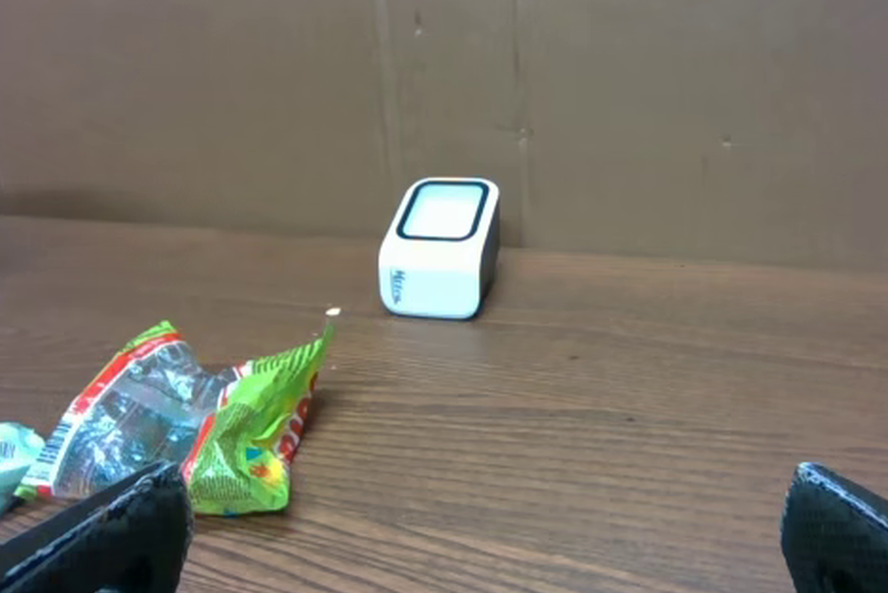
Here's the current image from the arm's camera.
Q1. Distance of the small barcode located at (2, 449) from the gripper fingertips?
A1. 377 millimeters

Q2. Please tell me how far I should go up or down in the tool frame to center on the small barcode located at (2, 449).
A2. 166 millimeters down

